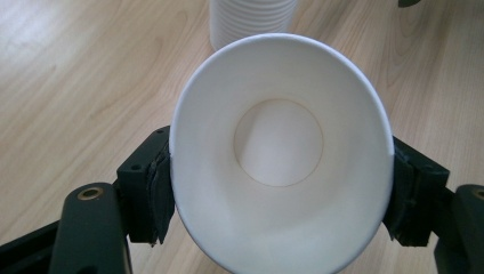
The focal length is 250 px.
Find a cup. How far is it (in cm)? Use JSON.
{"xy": [282, 154], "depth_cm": 13.0}
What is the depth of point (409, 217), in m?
0.072
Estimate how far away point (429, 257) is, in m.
0.196
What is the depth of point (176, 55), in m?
0.235
